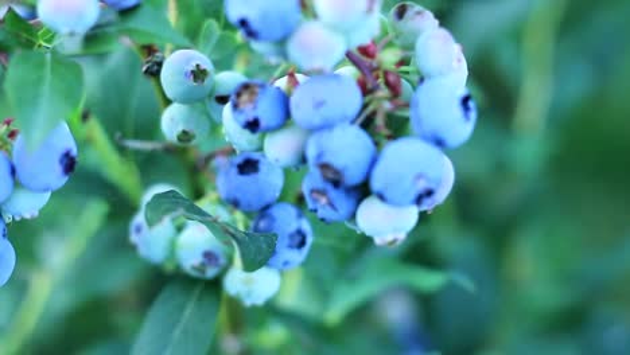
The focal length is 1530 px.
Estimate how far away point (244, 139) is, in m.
0.290
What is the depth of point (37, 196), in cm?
29.0
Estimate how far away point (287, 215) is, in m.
0.321
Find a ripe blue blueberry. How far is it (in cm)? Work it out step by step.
Pixel: (407, 172)
Endpoints: (373, 192), (440, 151)
Size in pixels = √((440 − 373)² + (192 − 151)²) = 79 px
True size ≈ 1.4 cm
Depth = focal length × true size / size in pixels = 1530 × 1.4 / 79 = 27.1 cm
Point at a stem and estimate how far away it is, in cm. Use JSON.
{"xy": [364, 70], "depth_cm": 27.8}
